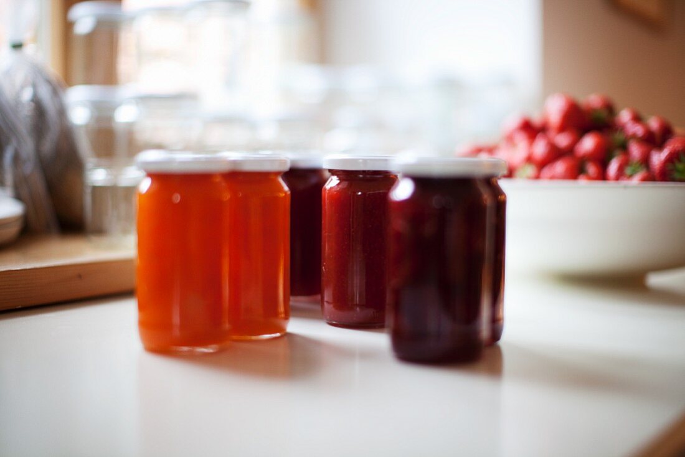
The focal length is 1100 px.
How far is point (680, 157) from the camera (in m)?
0.919
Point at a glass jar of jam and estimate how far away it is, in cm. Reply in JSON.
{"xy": [442, 258], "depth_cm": 61.9}
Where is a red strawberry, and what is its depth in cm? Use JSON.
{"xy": [562, 169], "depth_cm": 98.7}
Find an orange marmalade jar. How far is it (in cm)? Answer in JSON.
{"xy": [183, 252], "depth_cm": 65.0}
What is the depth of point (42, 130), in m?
1.146
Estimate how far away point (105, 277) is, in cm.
86.8
